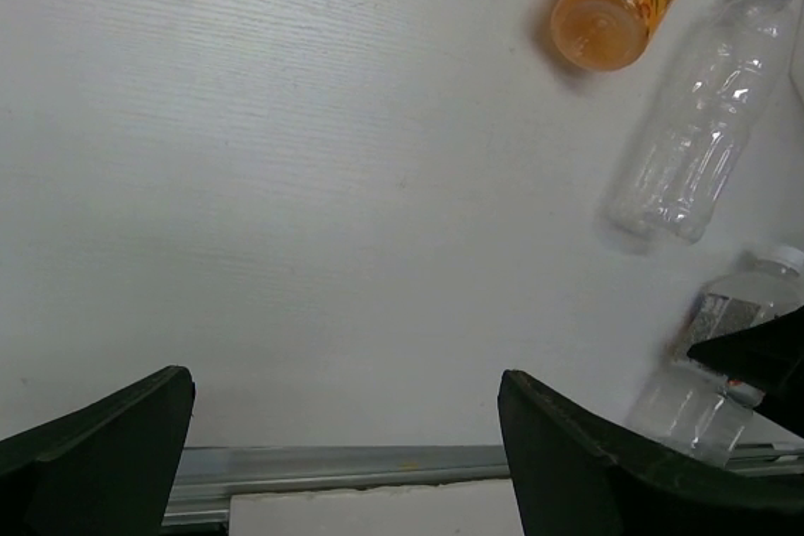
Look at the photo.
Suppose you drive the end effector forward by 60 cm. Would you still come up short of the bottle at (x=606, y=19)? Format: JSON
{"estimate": false}

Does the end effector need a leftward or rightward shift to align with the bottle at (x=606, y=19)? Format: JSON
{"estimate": "right"}

